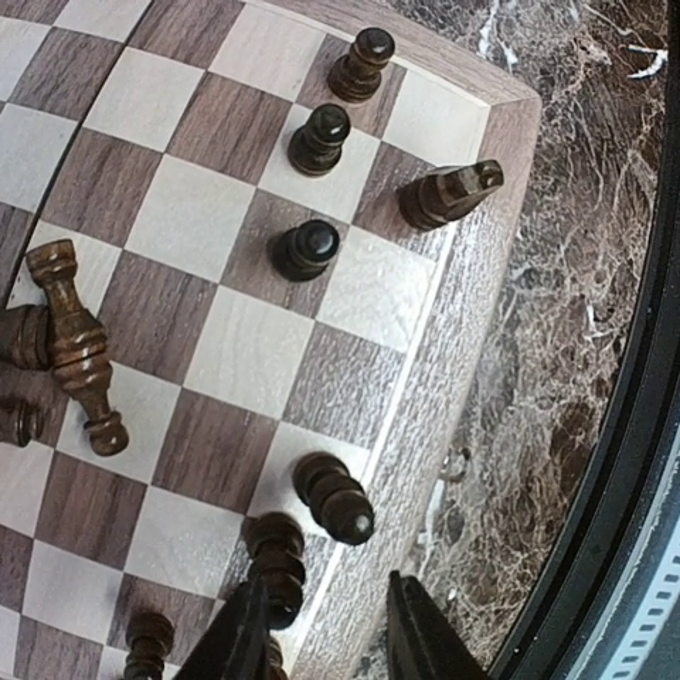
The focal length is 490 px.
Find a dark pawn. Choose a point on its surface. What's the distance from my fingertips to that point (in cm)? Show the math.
Where the fingertips would meet: at (328, 599), depth ≈ 9.2 cm
Dark pawn: at (336, 499), depth ≈ 10.9 cm
Forward = object depth − fingertip depth = 10.9 − 9.2 = 1.7 cm
Right of the fingertips ≈ 0.2 cm
Down from the fingertips ≈ -1.8 cm
Total distance = √(forward² + right² + down²) = √(1.7² + 0.2² + (-1.8)²) = 2.5 cm
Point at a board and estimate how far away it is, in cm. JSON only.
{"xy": [128, 131], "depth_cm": 12.8}
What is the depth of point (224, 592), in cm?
13.6
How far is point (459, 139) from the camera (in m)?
0.150
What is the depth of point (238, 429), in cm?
13.6
